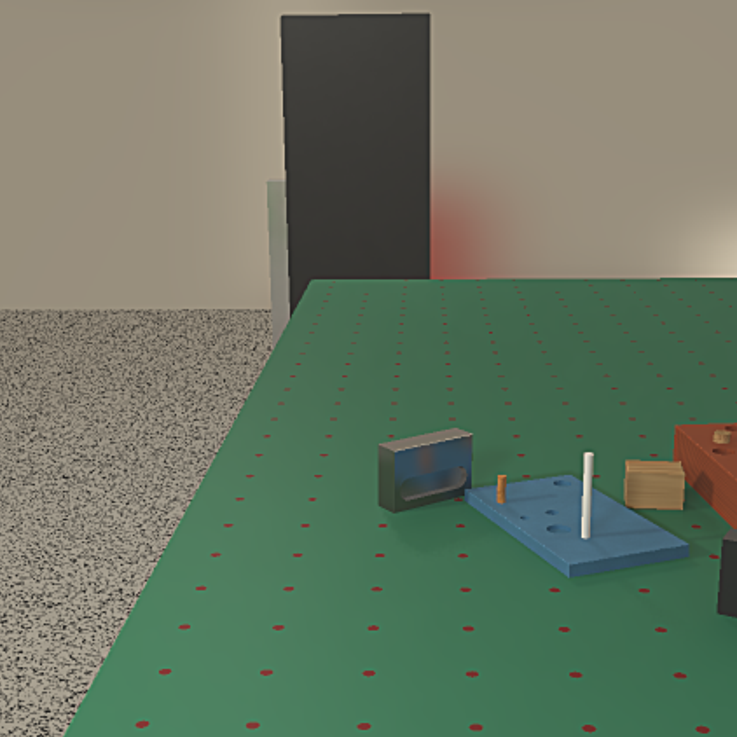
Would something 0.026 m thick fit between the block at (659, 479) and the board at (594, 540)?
no
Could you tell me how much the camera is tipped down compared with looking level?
approx. 14 deg
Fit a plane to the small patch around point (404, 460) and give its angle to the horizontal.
approx. 89 deg
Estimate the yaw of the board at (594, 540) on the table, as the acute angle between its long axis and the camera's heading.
approx. 20 deg
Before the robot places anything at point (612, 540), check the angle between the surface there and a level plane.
approx. 0 deg
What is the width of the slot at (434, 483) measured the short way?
approx. 0.018 m
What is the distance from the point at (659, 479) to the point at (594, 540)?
approx. 0.107 m
